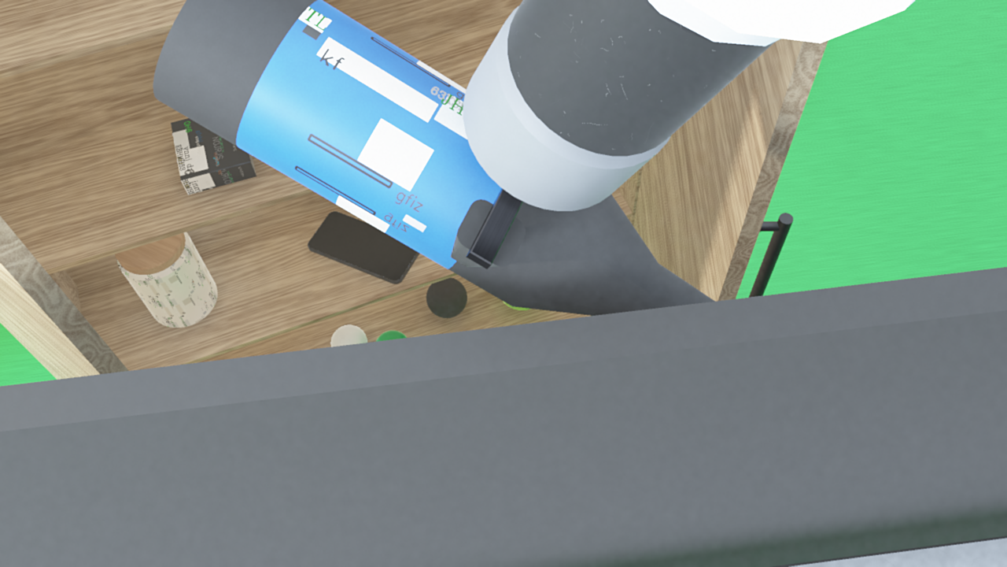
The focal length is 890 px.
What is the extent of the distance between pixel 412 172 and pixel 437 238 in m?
0.032

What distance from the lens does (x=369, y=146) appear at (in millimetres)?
377

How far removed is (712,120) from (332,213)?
0.665 metres

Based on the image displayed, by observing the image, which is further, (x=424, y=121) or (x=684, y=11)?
(x=424, y=121)

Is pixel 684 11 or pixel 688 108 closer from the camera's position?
pixel 684 11

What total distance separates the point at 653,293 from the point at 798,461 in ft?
0.461

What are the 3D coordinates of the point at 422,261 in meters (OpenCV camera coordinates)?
(-0.111, -0.031, 1.220)

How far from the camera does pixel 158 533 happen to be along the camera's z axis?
45.5cm

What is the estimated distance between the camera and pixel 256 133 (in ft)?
1.253

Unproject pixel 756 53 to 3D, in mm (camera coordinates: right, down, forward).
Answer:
(72, -66, 255)

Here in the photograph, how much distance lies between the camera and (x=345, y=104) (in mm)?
373

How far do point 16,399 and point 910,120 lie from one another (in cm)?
166.8

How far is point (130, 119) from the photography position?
40.49 inches

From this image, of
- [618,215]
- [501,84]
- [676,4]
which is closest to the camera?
[676,4]

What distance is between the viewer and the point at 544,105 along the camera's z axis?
0.960 feet

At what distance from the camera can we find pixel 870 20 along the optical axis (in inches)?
6.97

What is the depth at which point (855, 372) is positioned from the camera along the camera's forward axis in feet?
1.287
